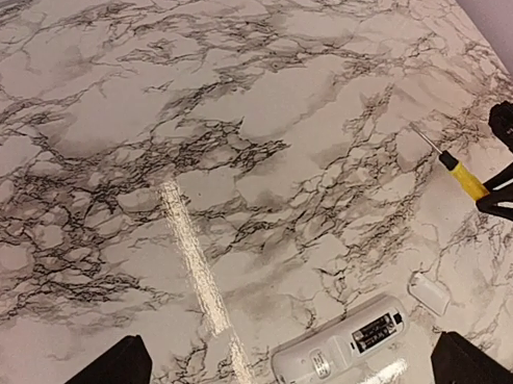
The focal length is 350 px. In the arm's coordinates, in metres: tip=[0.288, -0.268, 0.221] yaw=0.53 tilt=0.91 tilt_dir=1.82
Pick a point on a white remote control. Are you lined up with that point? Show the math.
White remote control: pixel (307, 364)
Going straight down, the gripper lands at: (211, 340)
Gap right in the image ≈ 0.079 m
Gap up in the image ≈ -0.021 m
Image right, in the arm's axes = (cos(yaw), sin(yaw)) = (cos(0.53), sin(0.53)) = (0.863, 0.506)
Image up, in the arm's axes = (-sin(yaw), cos(yaw)) = (-0.506, 0.863)
Move = gap right · image right + gap up · image up = 0.079 · (0.863, 0.506) + (-0.021) · (-0.506, 0.863) = (0.079, 0.022) m
Target = tip + move = (0.288, -0.268) + (0.079, 0.022) = (0.367, -0.246) m
Length of the move = √(0.079² + 0.022²) = 0.082 m
Lined up (within 0.02 m)? 0.082 ≥ 0.02, so no
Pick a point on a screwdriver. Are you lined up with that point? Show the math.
Screwdriver: pixel (473, 187)
Going straight down, the gripper lands at: (211, 340)
Gap right in the image ≈ 0.255 m
Gap up in the image ≈ 0.140 m
Image right, in the arm's axes = (cos(yaw), sin(yaw)) = (cos(0.53), sin(0.53)) = (0.863, 0.506)
Image up, in the arm's axes = (-sin(yaw), cos(yaw)) = (-0.506, 0.863)
Move = gap right · image right + gap up · image up = 0.255 · (0.863, 0.506) + 0.140 · (-0.506, 0.863) = (0.149, 0.250) m
Target = tip + move = (0.288, -0.268) + (0.149, 0.250) = (0.437, -0.018) m
Length of the move = √(0.149² + 0.250²) = 0.291 m
Lined up (within 0.02 m)? 0.291 ≥ 0.02, so no
